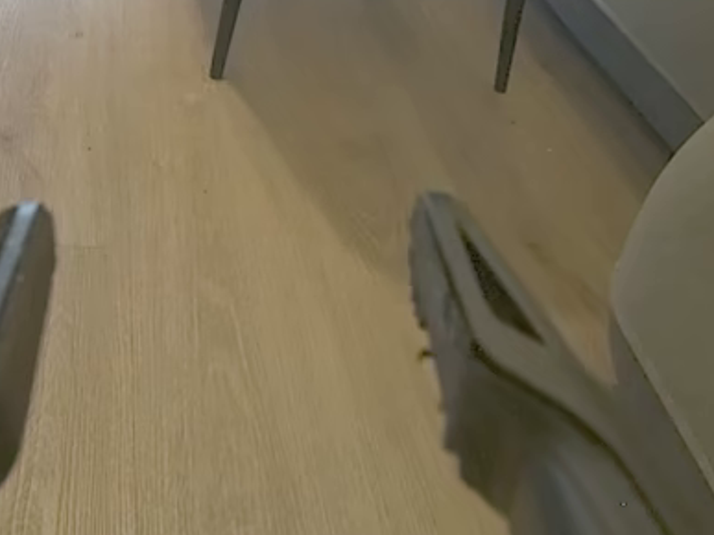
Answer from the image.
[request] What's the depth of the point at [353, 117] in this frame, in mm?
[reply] about 1080 millimeters
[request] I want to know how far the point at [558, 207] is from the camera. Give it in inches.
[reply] about 40.8 inches
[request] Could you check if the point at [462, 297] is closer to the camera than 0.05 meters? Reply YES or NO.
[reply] NO
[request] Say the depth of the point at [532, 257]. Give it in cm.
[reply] about 95.2 centimeters
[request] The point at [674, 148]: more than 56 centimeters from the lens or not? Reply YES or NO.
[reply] YES
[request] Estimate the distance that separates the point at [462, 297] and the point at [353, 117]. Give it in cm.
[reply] about 100.4 centimeters
